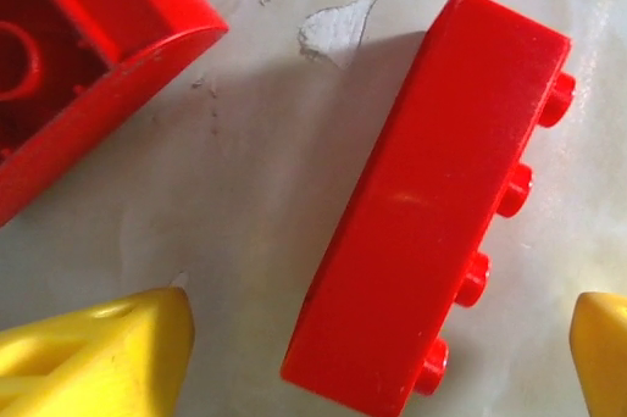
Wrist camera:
Viewing this photo upside down, on which side of the long red studded plastic brick located at (422, 210) does the curved red brick located at (81, 27) appear: right or left?
Options: right | left
right
Seen from the camera, would moving leftward make the gripper's sideways miss of the curved red brick located at (81, 27) worse?
Options: yes | no
no
Is a rightward sweep from the image centre the one that risks meeting the long red studded plastic brick located at (422, 210)?
Options: no | yes
yes
